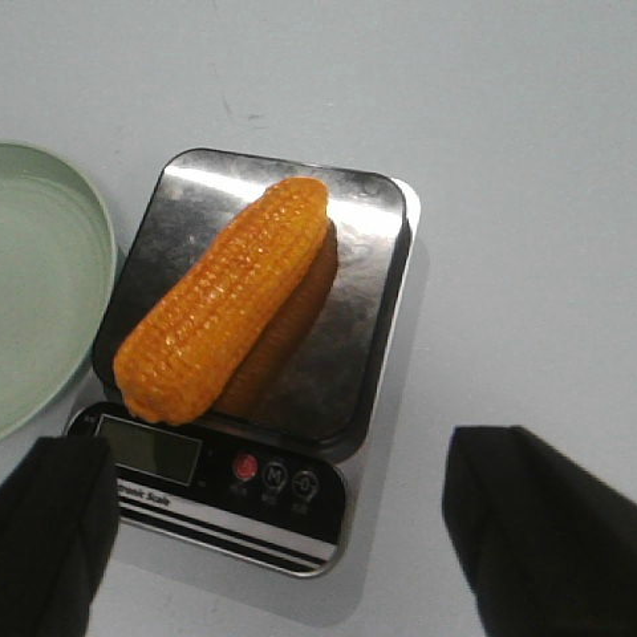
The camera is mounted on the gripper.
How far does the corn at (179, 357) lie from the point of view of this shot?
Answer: Approx. 10.8 inches.
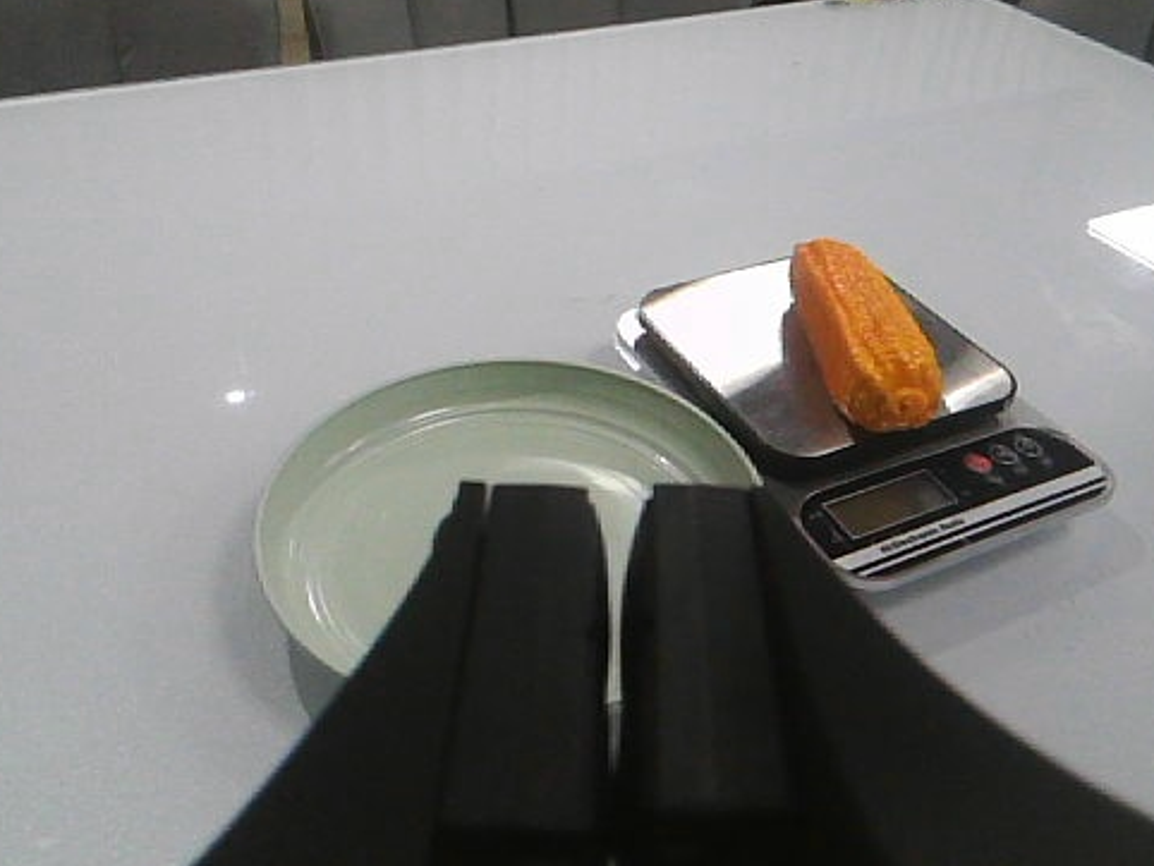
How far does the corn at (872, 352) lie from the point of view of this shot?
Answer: Approx. 18.9 inches.
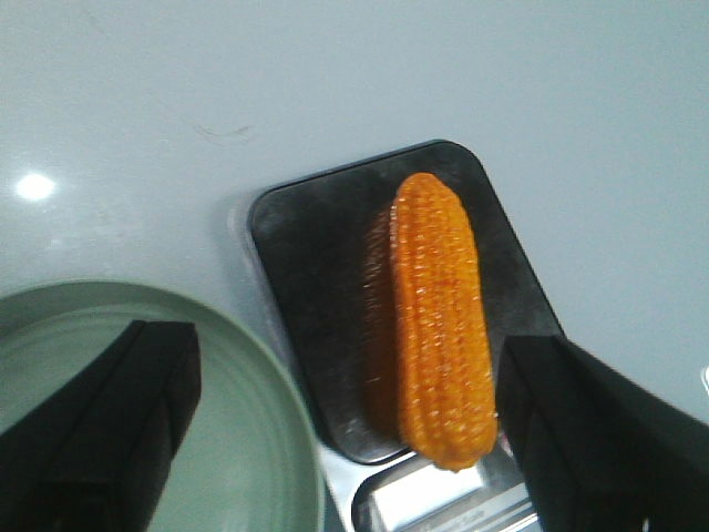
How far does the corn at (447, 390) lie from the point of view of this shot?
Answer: Approx. 8.8 inches.
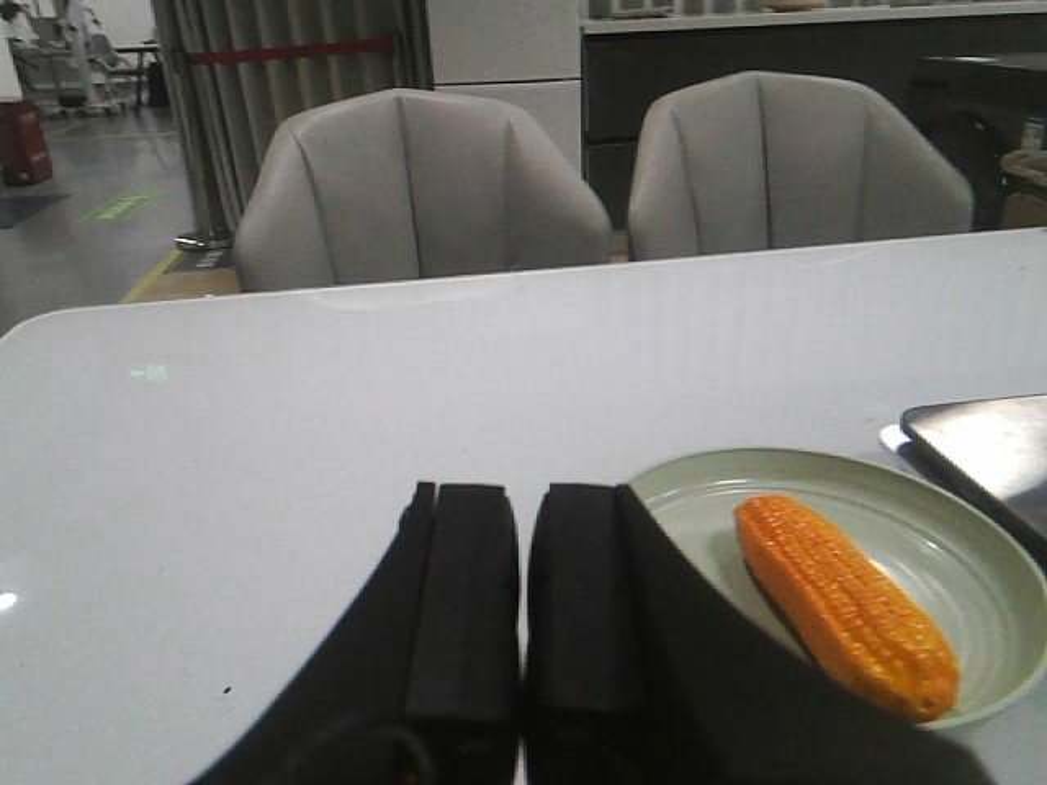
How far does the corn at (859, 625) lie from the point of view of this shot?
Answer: Approx. 12.1 inches.
